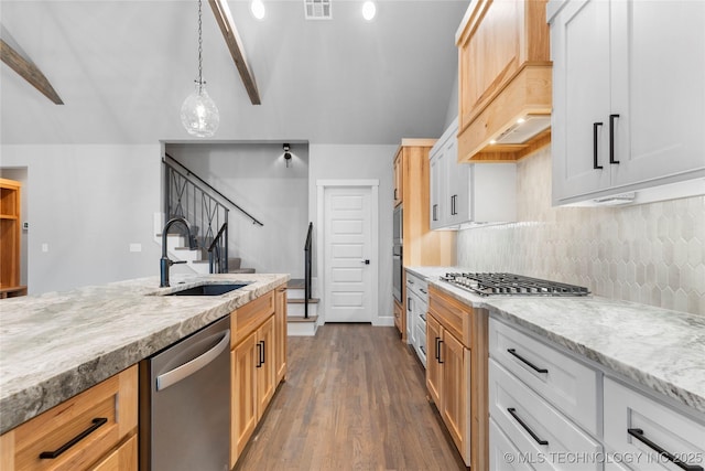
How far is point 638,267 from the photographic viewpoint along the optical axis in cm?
150

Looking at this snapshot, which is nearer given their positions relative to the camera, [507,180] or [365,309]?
[507,180]

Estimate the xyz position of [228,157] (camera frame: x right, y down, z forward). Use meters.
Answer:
(-2.23, -1.41, 6.25)

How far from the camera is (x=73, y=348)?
2.77 feet

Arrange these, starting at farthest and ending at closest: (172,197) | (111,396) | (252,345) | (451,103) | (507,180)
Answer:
1. (172,197)
2. (451,103)
3. (507,180)
4. (252,345)
5. (111,396)

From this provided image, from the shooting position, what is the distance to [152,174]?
5289 mm

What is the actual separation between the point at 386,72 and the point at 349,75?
48 cm

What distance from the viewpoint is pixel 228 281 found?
7.89ft

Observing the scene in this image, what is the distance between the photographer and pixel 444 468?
1858 millimetres

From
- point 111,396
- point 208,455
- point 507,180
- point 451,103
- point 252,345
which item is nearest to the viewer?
point 111,396

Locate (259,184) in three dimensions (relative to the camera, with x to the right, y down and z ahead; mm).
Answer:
(-1678, -913, 6250)

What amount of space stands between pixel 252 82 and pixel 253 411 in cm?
391

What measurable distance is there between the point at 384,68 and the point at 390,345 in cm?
347

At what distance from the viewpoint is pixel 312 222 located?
5211mm

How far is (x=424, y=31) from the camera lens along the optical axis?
4141mm

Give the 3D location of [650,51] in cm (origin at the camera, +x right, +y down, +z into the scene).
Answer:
(89, -55, 104)

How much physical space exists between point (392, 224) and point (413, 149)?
4.07 feet

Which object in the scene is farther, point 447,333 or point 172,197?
point 172,197

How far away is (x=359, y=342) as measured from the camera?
13.8 feet

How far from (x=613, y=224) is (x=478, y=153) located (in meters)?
1.08

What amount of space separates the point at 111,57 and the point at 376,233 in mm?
4159

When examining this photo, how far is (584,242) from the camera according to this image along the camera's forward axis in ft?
6.06

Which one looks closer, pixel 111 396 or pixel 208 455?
pixel 111 396
